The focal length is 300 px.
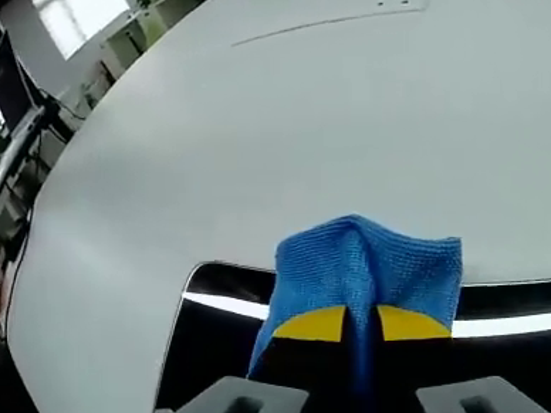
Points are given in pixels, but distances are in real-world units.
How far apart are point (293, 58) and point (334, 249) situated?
0.867 feet

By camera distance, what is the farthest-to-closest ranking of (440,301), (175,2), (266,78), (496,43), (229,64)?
(175,2) > (229,64) > (266,78) > (496,43) > (440,301)

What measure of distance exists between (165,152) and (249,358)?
22.9cm

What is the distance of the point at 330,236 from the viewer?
0.381ft

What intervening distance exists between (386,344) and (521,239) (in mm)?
96

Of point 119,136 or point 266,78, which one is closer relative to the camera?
point 266,78

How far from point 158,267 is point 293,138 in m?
0.143

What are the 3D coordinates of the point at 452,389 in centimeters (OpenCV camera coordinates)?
(4.0, 4.8, 5.4)

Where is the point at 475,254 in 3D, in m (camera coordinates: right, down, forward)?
(0.095, 0.026, 0.121)

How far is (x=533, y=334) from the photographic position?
8.4 centimetres

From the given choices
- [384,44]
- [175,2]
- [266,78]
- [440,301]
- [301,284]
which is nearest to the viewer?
[440,301]

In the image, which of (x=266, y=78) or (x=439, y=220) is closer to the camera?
(x=439, y=220)

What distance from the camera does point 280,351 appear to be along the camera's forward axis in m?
0.085

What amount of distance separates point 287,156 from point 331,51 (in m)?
0.151

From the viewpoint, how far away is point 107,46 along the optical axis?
147.52 inches

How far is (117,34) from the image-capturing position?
12.268ft

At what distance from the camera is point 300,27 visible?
35.8 cm

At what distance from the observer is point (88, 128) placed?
532 mm

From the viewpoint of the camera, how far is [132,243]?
0.242 meters

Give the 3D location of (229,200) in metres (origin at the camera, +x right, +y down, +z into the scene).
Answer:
(-0.034, -0.004, 0.217)

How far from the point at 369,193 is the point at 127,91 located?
1.866 ft

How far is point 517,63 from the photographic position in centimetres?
16.9

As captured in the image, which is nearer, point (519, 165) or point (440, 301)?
point (440, 301)
